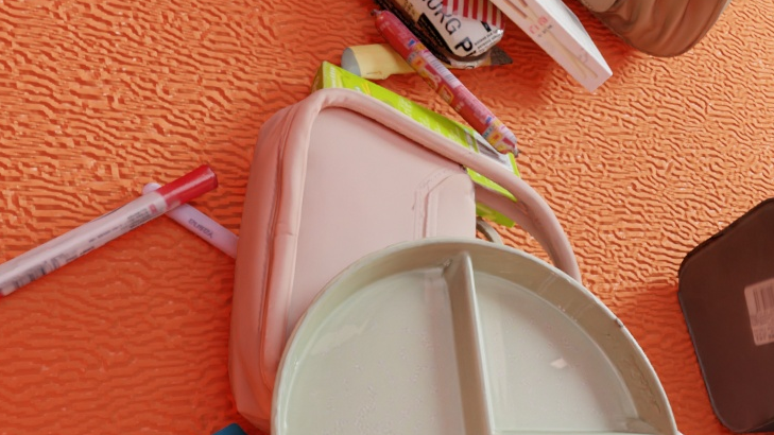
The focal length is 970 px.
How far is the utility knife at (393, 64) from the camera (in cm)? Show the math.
Edges: (340, 61), (511, 61)
Actual size across the line of sight ≈ 13.2 cm
Size in the image = 511 - 340 = 171 px
Depth = focal length × actual size / size in the image = 970 × 13.2 / 171 = 74.9 cm
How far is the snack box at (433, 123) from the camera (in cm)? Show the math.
Edges: (316, 70), (515, 225)
Actual size across the line of sight ≈ 17.6 cm
Size in the image = √((515 - 316)² + (225 - 70)²) = 252 px
Depth = focal length × actual size / size in the image = 970 × 17.6 / 252 = 67.7 cm
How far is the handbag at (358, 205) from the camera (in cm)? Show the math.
Edges: (229, 378), (559, 220)
Actual size across the line of sight ≈ 22.4 cm
Size in the image = √((559 - 229)² + (378 - 220)²) = 366 px
Depth = focal length × actual size / size in the image = 970 × 22.4 / 366 = 59.4 cm
